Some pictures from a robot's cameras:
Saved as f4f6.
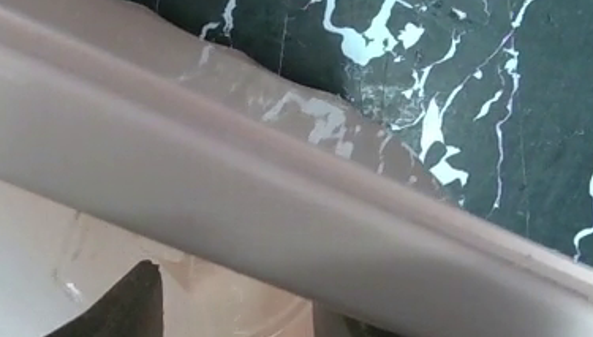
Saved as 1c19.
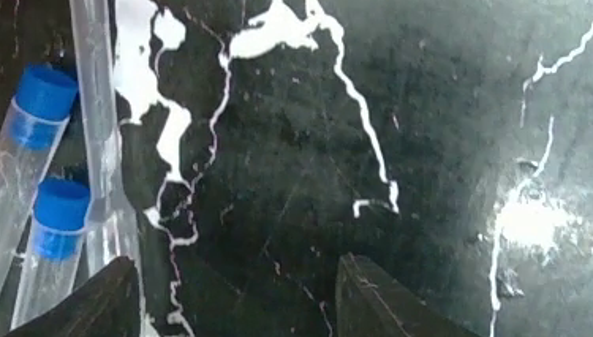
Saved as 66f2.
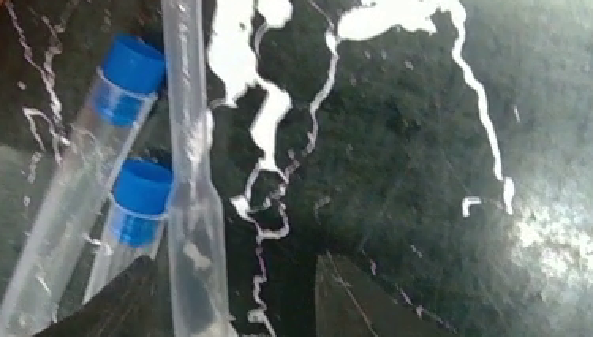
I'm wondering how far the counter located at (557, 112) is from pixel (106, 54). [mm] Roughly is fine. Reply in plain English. Taking depth into account, pixel (106, 54) and the counter located at (557, 112) are 95 mm apart.
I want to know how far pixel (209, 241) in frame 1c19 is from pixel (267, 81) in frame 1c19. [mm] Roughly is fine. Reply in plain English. Between pixel (209, 241) in frame 1c19 and pixel (267, 81) in frame 1c19, the distance is 41 mm.
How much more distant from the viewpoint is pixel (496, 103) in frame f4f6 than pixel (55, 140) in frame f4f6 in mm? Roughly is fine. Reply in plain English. Behind pixel (55, 140) in frame f4f6, at a greater camera distance, sits pixel (496, 103) in frame f4f6, by 143 mm.
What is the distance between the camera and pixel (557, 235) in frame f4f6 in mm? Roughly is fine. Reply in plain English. The image puts pixel (557, 235) in frame f4f6 at a depth of 249 mm.
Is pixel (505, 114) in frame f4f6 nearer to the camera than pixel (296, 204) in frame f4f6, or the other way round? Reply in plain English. Weighing pixel (296, 204) in frame f4f6 against pixel (505, 114) in frame f4f6 for camera distance, the nearer is pixel (296, 204) in frame f4f6.
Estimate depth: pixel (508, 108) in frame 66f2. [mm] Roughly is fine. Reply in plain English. Seen from the camera, pixel (508, 108) in frame 66f2 lies at a depth of 140 mm.
